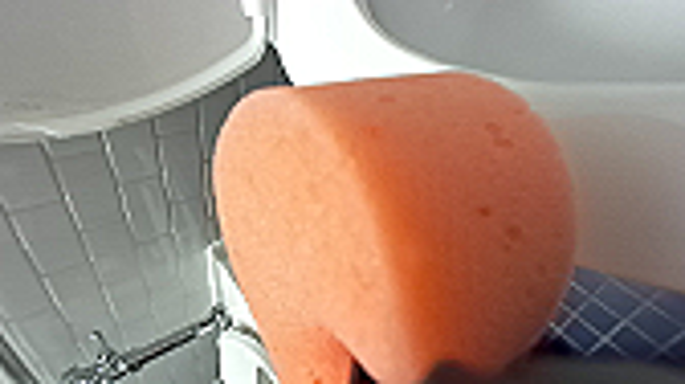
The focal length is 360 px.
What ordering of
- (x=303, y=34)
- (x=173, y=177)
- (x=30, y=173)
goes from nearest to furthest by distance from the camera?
(x=303, y=34)
(x=30, y=173)
(x=173, y=177)

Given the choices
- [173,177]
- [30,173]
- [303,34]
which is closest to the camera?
[303,34]

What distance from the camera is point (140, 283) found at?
0.79 m

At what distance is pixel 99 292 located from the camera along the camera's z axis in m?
0.73

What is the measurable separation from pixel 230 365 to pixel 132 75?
2.311 feet

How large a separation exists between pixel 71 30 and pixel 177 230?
56.5 centimetres

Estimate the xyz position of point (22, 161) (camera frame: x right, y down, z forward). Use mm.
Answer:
(-463, -50, 527)

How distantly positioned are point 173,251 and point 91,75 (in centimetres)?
58.7

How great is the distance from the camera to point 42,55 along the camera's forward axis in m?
0.27

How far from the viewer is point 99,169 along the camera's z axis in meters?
0.60

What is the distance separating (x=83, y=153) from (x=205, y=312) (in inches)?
22.32

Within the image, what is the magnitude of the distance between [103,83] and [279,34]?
0.15 meters

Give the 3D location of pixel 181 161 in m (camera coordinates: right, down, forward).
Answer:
(-0.297, -0.066, 0.697)

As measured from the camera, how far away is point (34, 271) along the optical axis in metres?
0.62

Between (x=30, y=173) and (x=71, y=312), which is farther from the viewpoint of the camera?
(x=71, y=312)

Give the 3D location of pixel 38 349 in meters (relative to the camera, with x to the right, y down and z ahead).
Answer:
(-0.593, 0.310, 0.712)

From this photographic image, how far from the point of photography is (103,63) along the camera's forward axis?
28.4cm

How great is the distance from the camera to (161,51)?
298 millimetres

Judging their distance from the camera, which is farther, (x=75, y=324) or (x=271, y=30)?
(x=75, y=324)

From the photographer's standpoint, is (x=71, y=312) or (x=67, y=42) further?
(x=71, y=312)

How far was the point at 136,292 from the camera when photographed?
791 mm

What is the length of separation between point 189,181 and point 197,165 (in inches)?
1.56

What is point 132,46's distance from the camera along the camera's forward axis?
0.950ft
